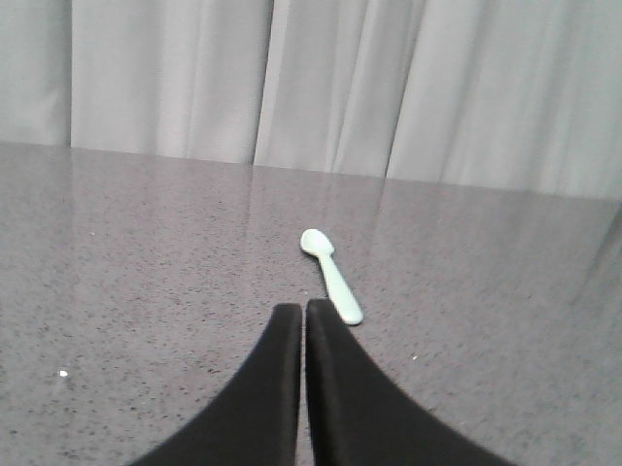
Prompt: The point at [385, 119] is how far from the camera?
Response: 0.789 meters

Prompt: Is it the point at [147, 372] or the point at [69, 112] that's closer to the camera?
Response: the point at [147, 372]

Prompt: Please report the distance between the lens and the point at [62, 285].
Response: 0.360 meters

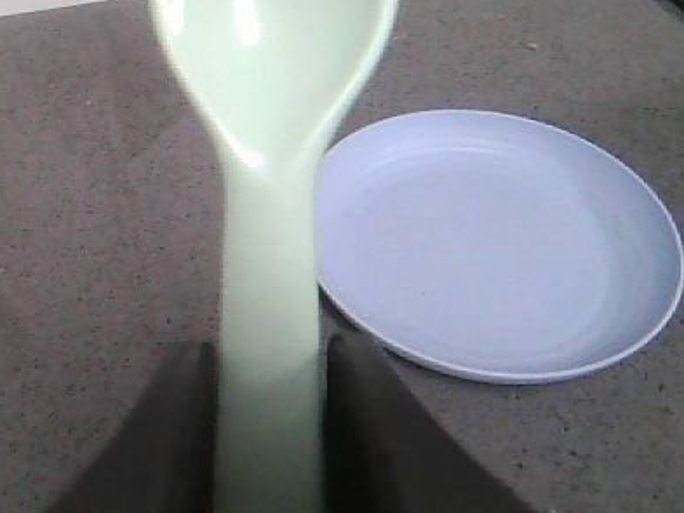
Prompt: The point at [310, 94] is how far from the camera?
Response: 0.127 meters

Prompt: Is it the point at [254, 188] or the point at [140, 421] that's closer to the camera?
Response: the point at [140, 421]

Prompt: Please report the distance between the lens and the point at [216, 322].
Response: 0.491 meters

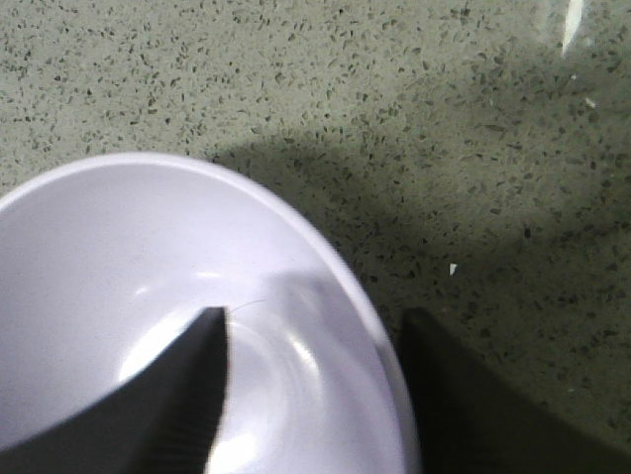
Prompt: The point at [58, 88] is how far from the camera?
Response: 0.187 meters

Prompt: Is it the point at [272, 401] or the point at [24, 196] that's closer to the camera?
Response: the point at [24, 196]

Prompt: Please report the distance between the lens and the point at [590, 215].
Response: 0.133 meters

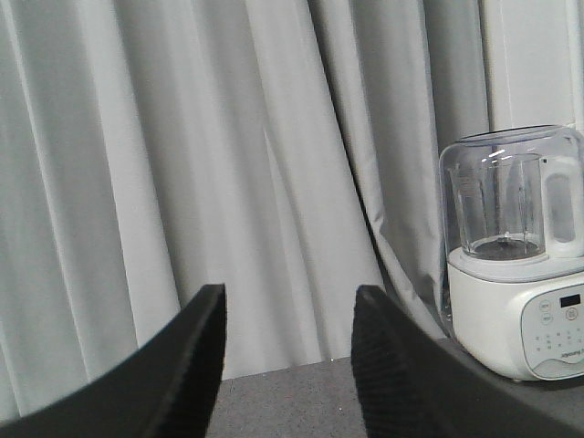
Prompt: The point at [203, 298] is how far from the camera?
Response: 0.107 meters

Prompt: Is it the point at [416, 42] or the point at [567, 145] that's closer to the camera?
Response: the point at [567, 145]

Prompt: Please report the distance between the lens and the point at [240, 24].
Response: 0.757 meters

